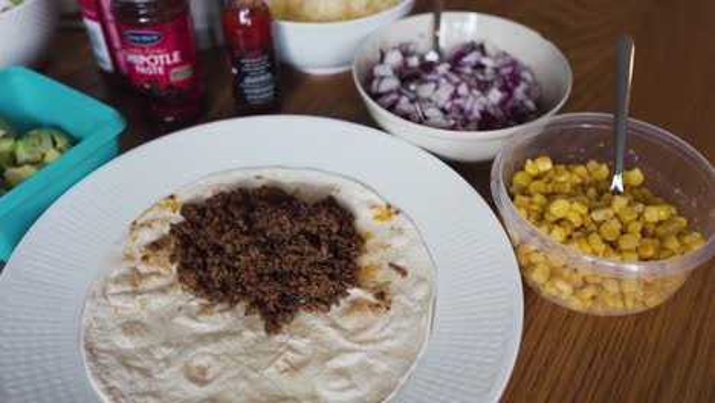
distance camera to pixel (372, 206)	54 cm
distance camera to the white ceramic bowl at (451, 38)	64 cm
distance camera to the diced red onion at (456, 87)	59 cm
distance camera to the ground beef at (268, 252)	51 cm
distance camera to the metal spoon at (621, 107)	51 cm
distance camera to the sweet corn at (598, 234)	49 cm
lens-to-pixel (472, 248) distance	50 cm
measured depth of pixel (419, 333)	47 cm
